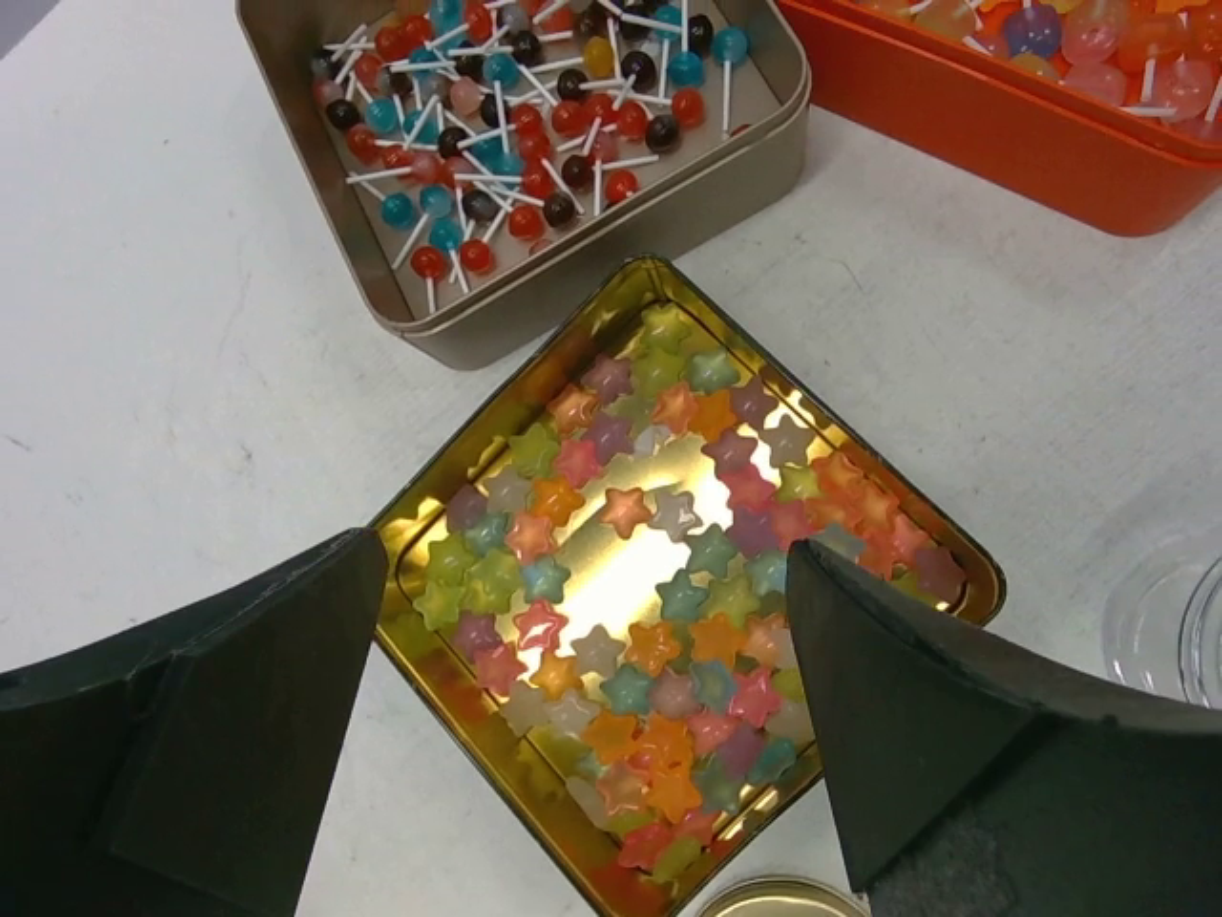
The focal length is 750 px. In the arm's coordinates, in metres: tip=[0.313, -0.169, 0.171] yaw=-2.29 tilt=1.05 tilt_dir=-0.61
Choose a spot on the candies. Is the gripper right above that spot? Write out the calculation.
Candies: at (629, 509)
Where the gripper would land: (675, 569)
Gap right in the image: about -0.019 m
Gap up in the image: about 0.023 m
Image right, in the arm's axes = (cos(yaw), sin(yaw)) = (cos(-2.29), sin(-2.29)) = (-0.659, -0.752)
Image up, in the arm's axes = (-sin(yaw), cos(yaw)) = (0.752, -0.659)
Move = gap right * image right + gap up * image up = -0.019 * (-0.659, -0.752) + 0.023 * (0.752, -0.659) = (0.030, -0.001) m
Goal = tip + move = (0.313, -0.169) + (0.030, -0.001) = (0.343, -0.170) m
Length of the move = sqrt(0.030^2 + (-0.001)^2) = 0.030 m
Lined up (within 0.02 m)? 0.030 >= 0.02, so no
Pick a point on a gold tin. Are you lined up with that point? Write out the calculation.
Gold tin: at (506, 396)
Where the gripper would land: (675, 569)
Gap right in the image: about -0.057 m
Gap up in the image: about 0.062 m
Image right, in the arm's axes = (cos(yaw), sin(yaw)) = (cos(-2.29), sin(-2.29)) = (-0.659, -0.752)
Image up, in the arm's axes = (-sin(yaw), cos(yaw)) = (0.752, -0.659)
Move = gap right * image right + gap up * image up = -0.057 * (-0.659, -0.752) + 0.062 * (0.752, -0.659) = (0.084, 0.002) m
Goal = tip + move = (0.313, -0.169) + (0.084, 0.002) = (0.397, -0.167) m
Length of the move = sqrt(0.084^2 + 0.002^2) = 0.084 m
Lined up (within 0.02 m)? 0.084 >= 0.02, so no
